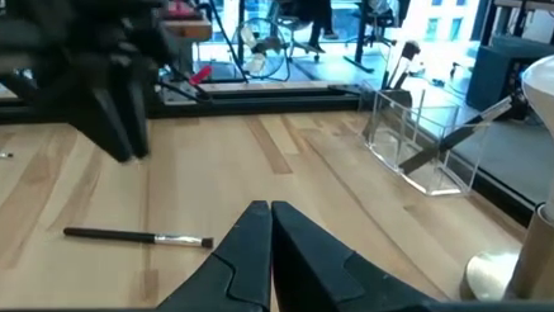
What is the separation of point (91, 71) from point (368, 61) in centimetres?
440.6

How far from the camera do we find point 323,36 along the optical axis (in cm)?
435.8

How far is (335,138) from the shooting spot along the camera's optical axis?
58.1cm

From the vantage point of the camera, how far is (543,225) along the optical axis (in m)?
0.273

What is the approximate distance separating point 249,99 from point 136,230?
1.177 ft

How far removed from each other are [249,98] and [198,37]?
98.3 cm

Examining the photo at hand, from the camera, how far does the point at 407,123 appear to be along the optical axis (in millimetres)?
497

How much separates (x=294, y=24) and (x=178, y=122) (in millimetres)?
3502

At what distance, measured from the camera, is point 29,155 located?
0.482 meters

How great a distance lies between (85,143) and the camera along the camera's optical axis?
523 mm

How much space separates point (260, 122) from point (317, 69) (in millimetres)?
3446

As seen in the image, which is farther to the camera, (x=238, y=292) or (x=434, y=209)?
(x=434, y=209)

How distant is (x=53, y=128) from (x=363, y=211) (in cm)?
43.9

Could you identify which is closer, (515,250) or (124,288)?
(124,288)

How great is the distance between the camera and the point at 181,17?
1.670 m

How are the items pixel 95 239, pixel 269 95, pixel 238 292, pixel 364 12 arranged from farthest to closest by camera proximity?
pixel 364 12 > pixel 269 95 > pixel 95 239 > pixel 238 292

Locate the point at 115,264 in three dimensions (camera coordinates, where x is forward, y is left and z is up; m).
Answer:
(0.319, 0.128, -0.086)

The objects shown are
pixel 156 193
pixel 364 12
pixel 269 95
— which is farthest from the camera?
pixel 364 12

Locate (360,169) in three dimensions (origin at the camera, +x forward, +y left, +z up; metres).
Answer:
(0.498, -0.097, -0.015)

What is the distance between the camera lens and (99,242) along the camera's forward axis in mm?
341

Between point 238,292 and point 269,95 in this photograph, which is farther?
point 269,95

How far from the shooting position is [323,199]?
0.432m

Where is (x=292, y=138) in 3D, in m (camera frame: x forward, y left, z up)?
(0.573, -0.020, 0.024)
